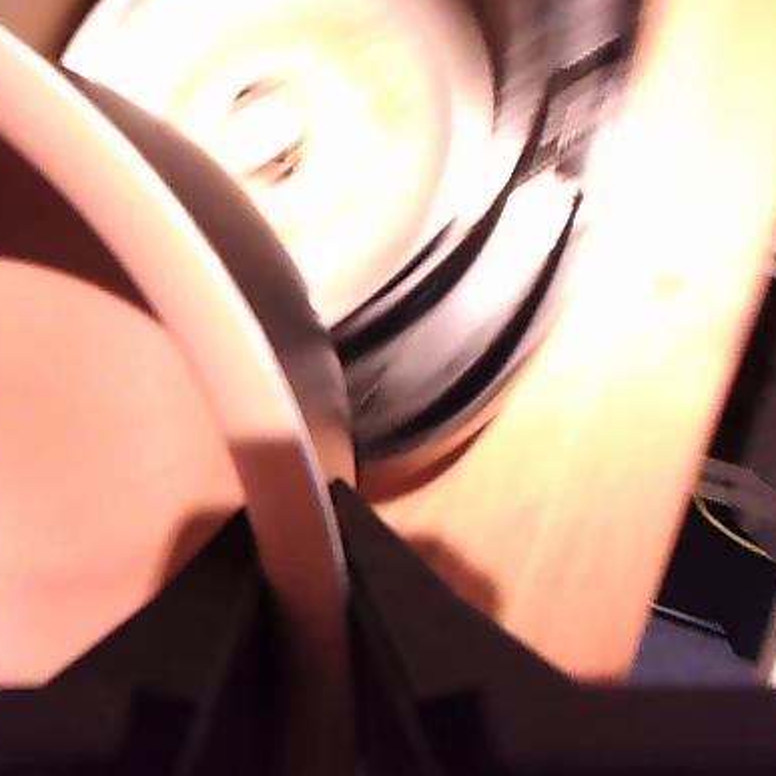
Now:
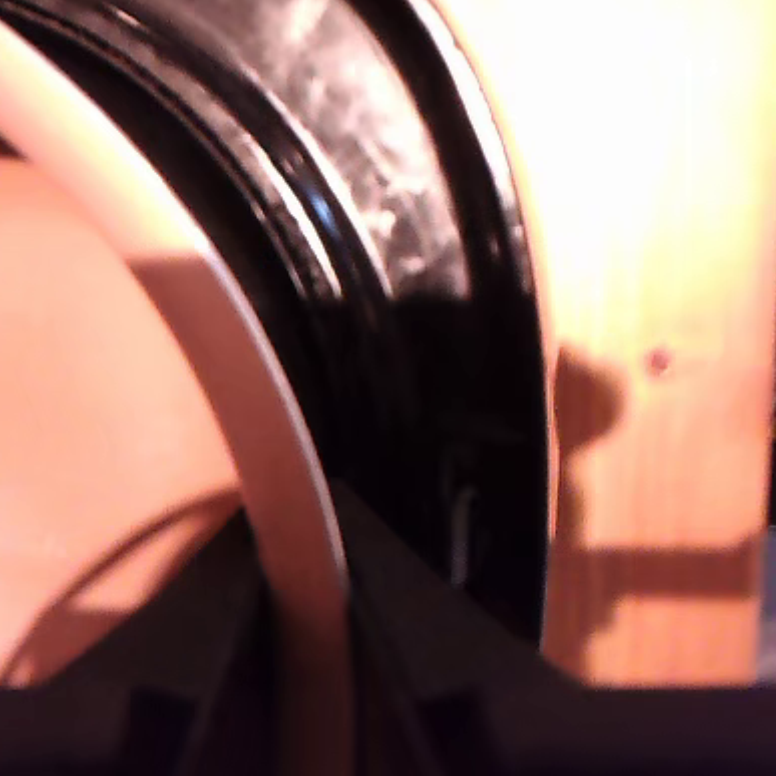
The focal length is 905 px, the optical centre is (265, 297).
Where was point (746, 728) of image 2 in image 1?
on the gripper
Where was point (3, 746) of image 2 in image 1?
on the gripper
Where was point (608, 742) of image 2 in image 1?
on the gripper
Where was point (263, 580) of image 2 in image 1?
on the gripper
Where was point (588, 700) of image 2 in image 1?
on the gripper
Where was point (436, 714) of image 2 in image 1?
on the gripper
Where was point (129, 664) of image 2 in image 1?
on the gripper
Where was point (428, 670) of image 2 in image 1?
on the gripper
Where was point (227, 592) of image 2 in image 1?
on the gripper
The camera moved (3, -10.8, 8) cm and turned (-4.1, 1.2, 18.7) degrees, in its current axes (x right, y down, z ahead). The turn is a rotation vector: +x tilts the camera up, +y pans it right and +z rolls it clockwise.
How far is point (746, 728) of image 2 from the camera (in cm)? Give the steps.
Match in image 1: it moves with the camera, so can't triangulate
Depth by eye ~ 5.3 cm
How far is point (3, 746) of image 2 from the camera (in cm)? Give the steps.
Match in image 1: it moves with the camera, so can't triangulate
Depth by eye ~ 5.5 cm
